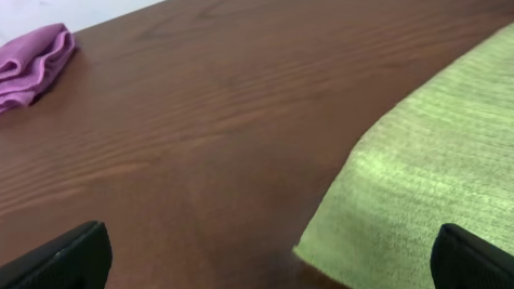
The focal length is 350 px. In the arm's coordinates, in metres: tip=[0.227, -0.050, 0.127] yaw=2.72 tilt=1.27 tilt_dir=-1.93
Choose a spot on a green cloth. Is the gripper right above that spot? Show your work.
Green cloth: at (471, 159)
Going straight down, the gripper lands: below the picture
Offset right in the picture: about 0.121 m
Offset up in the picture: about 0.114 m
Picture right, in the arm's axes = (cos(yaw), sin(yaw)) = (cos(2.72), sin(2.72)) = (-0.912, 0.409)
Picture up, in the arm's axes = (-sin(yaw), cos(yaw)) = (-0.409, -0.912)
Move = offset right * picture right + offset up * picture up = 0.121 * (-0.912, 0.409) + 0.114 * (-0.409, -0.912) = (-0.157, -0.054) m
Goal = tip + move = (0.227, -0.050) + (-0.157, -0.054) = (0.070, -0.104) m
Distance to move = sqrt((-0.157)^2 + (-0.054)^2) = 0.166 m
Lined up (within 0.02 m)? 0.166 >= 0.02, so no
